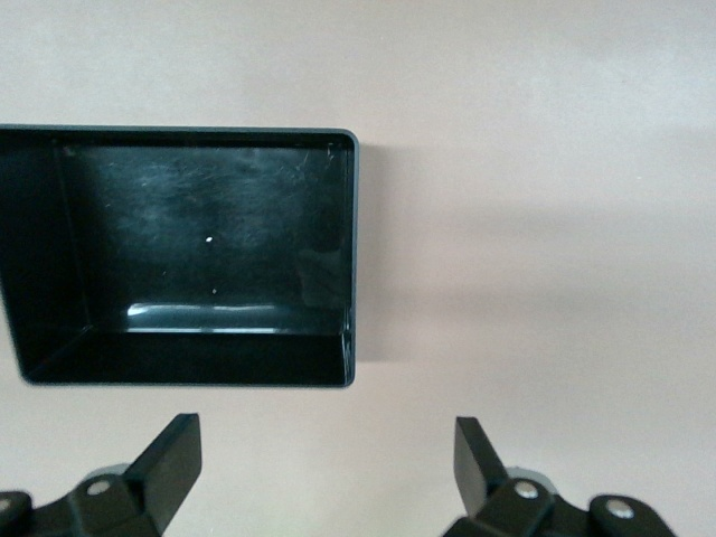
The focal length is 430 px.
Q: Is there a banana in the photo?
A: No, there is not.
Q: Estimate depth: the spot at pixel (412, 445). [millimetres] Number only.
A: 552
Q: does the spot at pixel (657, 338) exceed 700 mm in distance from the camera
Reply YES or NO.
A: NO.
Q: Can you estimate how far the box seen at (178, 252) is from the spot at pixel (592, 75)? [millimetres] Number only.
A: 466
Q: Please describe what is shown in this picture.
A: A black, open rectangular container rests on a plain, pale surface, with the two dark fingers of a gripper visible at the bottom edge of the view.
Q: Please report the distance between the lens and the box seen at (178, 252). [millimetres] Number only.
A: 466
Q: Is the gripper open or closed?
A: The gripper is open.
